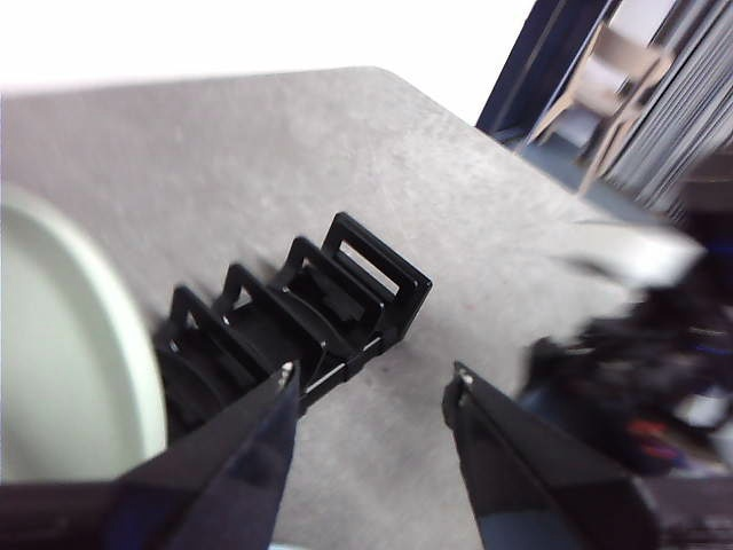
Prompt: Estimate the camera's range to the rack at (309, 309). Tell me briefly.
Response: About 46.6 centimetres.

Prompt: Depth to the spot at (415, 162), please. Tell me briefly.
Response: Close to 81.3 centimetres.

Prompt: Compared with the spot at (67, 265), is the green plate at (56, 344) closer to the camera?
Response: No.

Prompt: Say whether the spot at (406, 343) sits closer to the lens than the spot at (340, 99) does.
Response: Yes.

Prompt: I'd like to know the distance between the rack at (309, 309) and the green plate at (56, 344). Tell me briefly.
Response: Approximately 22.9 centimetres.

